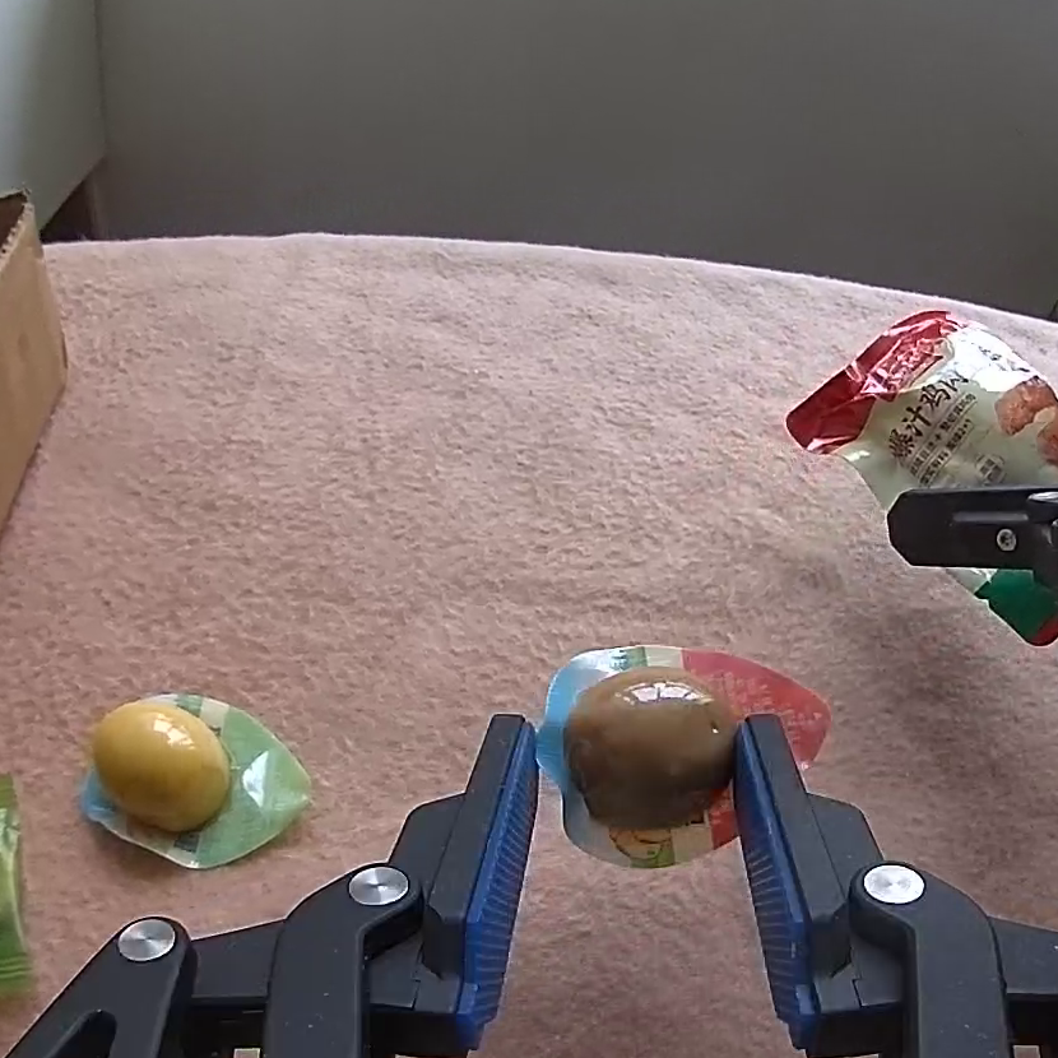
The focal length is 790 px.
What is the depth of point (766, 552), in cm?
21.4
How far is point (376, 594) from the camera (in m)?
0.179
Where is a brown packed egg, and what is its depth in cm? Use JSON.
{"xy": [646, 737], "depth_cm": 11.0}
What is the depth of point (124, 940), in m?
0.060
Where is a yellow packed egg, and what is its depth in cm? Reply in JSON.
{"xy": [157, 760], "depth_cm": 12.4}
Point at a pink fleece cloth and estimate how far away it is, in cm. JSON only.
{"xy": [342, 490], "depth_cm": 19.5}
